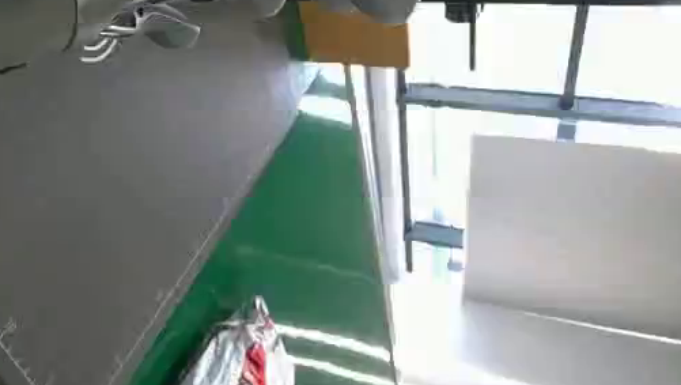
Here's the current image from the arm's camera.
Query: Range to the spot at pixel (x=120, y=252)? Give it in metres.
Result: 0.306 metres
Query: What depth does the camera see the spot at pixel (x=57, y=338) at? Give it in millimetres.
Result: 268 millimetres
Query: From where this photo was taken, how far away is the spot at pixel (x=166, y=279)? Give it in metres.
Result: 0.352 metres
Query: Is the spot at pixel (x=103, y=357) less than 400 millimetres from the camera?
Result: yep
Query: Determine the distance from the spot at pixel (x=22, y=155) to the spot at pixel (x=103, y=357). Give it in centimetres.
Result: 12.4 centimetres
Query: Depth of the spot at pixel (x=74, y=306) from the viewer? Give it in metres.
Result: 0.277 metres
